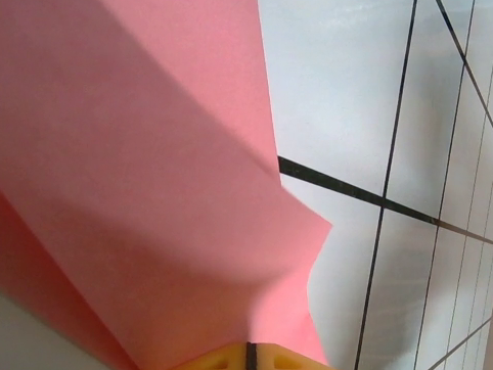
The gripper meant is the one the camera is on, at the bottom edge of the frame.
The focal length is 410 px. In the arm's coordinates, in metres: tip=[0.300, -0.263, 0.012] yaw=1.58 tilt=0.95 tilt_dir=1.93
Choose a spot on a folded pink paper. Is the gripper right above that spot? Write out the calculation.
Folded pink paper: pixel (125, 152)
Where the gripper would land: (231, 354)
Error right in the picture ≈ -0.027 m
Error up in the picture ≈ 0.048 m
Picture right, in the arm's axes = (cos(yaw), sin(yaw)) = (cos(1.58), sin(1.58)) = (-0.009, 1.000)
Picture up, in the arm's axes = (-sin(yaw), cos(yaw)) = (-1.000, -0.009)
Move = error right * picture right + error up * picture up = -0.027 * (-0.009, 1.000) + 0.048 * (-1.000, -0.009) = (-0.048, -0.027) m
Target = tip + move = (0.300, -0.263) + (-0.048, -0.027) = (0.252, -0.290) m
Distance to move = sqrt((-0.048)^2 + (-0.027)^2) = 0.055 m
Lined up (within 0.02 m)? 0.055 >= 0.02, so no
